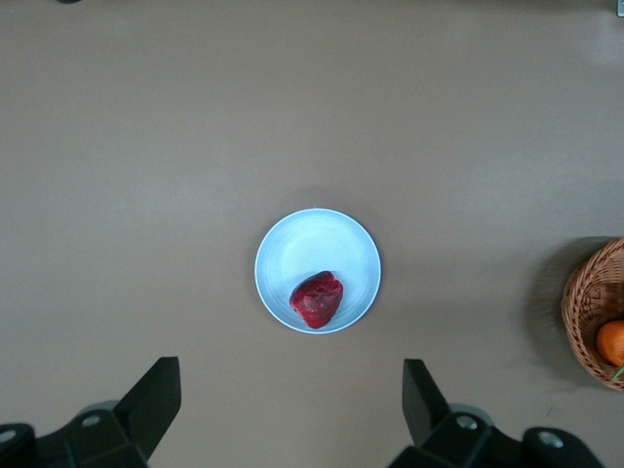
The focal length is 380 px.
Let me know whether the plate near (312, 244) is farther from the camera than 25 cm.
Yes
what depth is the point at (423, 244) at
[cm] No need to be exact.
62 cm
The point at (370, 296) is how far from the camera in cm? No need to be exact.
60 cm
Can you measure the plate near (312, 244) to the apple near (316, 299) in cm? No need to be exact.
11 cm
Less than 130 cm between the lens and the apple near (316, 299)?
Yes
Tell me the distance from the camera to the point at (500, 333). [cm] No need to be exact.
62 cm
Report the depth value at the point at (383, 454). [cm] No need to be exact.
63 cm
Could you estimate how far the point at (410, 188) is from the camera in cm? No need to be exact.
62 cm
